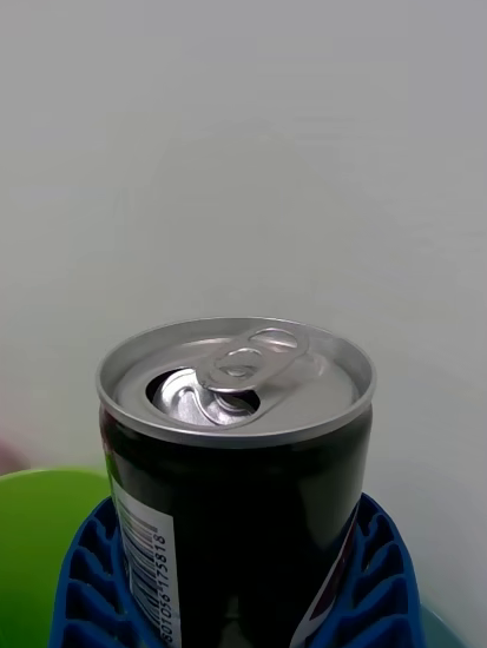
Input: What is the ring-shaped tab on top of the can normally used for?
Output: It is pulled up to open the can so the contents can be poured or drunk.
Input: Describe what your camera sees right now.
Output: A dark metal drinks can with a silver top stands in front of me, its tab opening already pushed in, with blue ribbed gripper fingers on either side of it. Behind it is a plain pale wall. Part of a bright green object shows at the lower left.
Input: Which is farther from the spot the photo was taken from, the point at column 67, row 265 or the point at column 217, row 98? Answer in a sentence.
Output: Of the point at column 67, row 265 and the point at column 217, row 98, the one sitting further away is the point at column 67, row 265.
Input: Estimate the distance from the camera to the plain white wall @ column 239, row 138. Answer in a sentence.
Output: The distance between the camera and the plain white wall @ column 239, row 138 comes out to 22.1 centimeters.
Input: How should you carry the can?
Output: Upright, with a gentle grip.
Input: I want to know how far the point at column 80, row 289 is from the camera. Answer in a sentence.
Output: Along the camera's viewing axis, the point at column 80, row 289 is 30.0 centimeters out.
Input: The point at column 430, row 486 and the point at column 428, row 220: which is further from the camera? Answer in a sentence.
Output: From the camera's viewpoint, the farther of the point at column 430, row 486 and the point at column 428, row 220 is the point at column 430, row 486.
